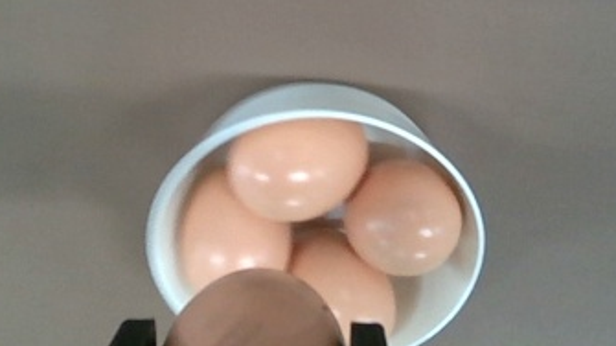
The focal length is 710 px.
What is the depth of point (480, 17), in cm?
25.6
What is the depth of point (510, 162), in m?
0.283
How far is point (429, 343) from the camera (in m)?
0.329
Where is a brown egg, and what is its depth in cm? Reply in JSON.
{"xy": [291, 168], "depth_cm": 23.4}
